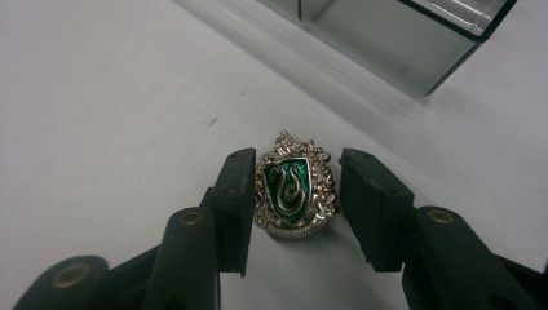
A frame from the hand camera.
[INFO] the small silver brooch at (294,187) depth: 4.1 in
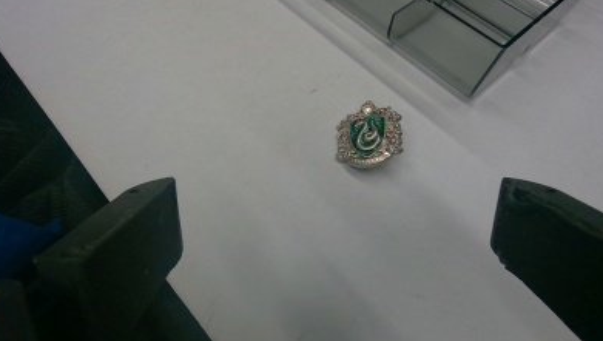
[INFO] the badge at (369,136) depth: 6.7 in
